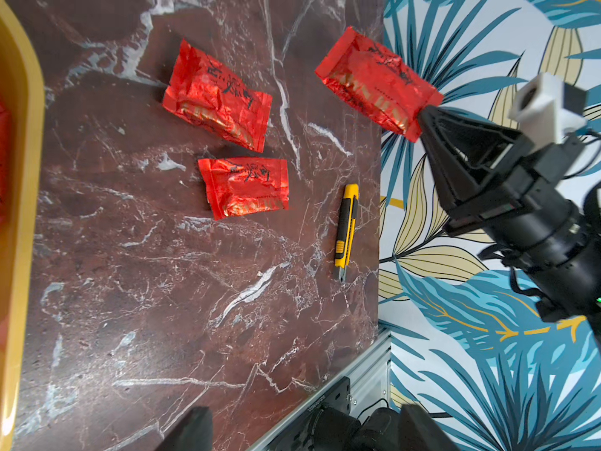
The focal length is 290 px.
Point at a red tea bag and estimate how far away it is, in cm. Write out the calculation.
Position in the image: (360, 70)
Endpoints: (331, 49), (418, 112)
Size in pixels = √((418 - 331)² + (112 - 49)²) = 107 px
Actual size ≈ 9.1 cm
Depth = focal length · actual size / size in pixels = 290 · 9.1 / 107 = 24.7 cm
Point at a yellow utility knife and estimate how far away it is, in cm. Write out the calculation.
Position in the image: (349, 208)
Endpoints: (339, 280), (353, 184)
Size in pixels = √((353 - 339)² + (280 - 184)²) = 97 px
Actual size ≈ 15.1 cm
Depth = focal length · actual size / size in pixels = 290 · 15.1 / 97 = 45.1 cm
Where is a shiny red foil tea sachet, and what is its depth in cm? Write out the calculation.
Position in the image: (207, 96)
Endpoints: (173, 73), (267, 124)
Size in pixels = √((267 - 173)² + (124 - 73)²) = 107 px
Actual size ≈ 9.3 cm
Depth = focal length · actual size / size in pixels = 290 · 9.3 / 107 = 25.2 cm
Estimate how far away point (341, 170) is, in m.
0.48
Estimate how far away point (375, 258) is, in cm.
61.0
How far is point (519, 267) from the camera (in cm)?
24.5
